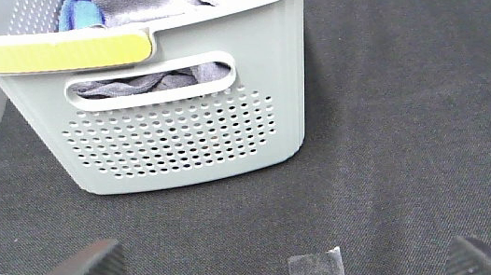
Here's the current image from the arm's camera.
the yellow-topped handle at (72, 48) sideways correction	Left 0.14 m.
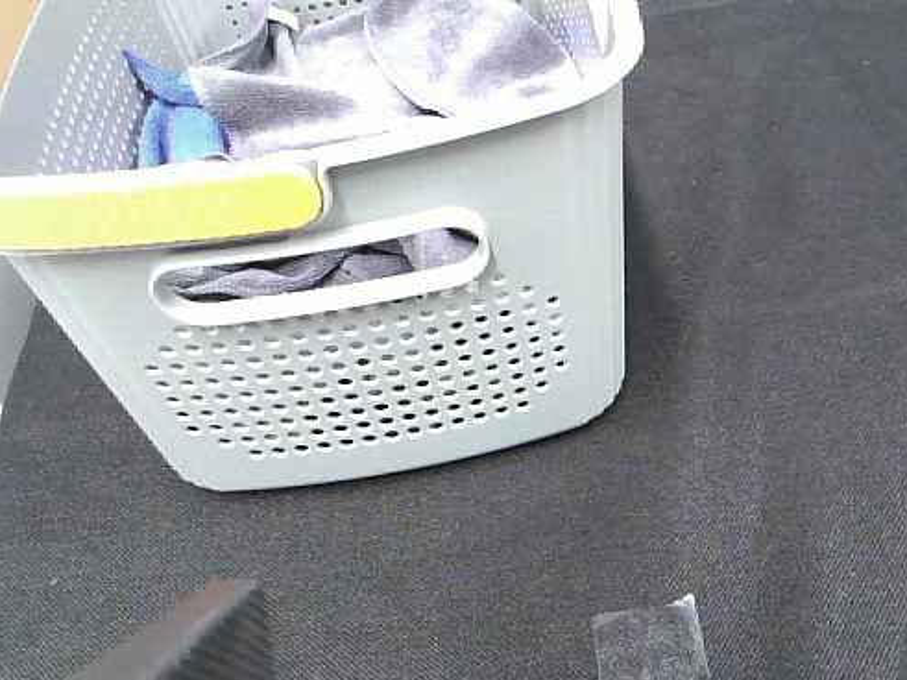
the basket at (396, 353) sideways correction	Left 0.08 m.
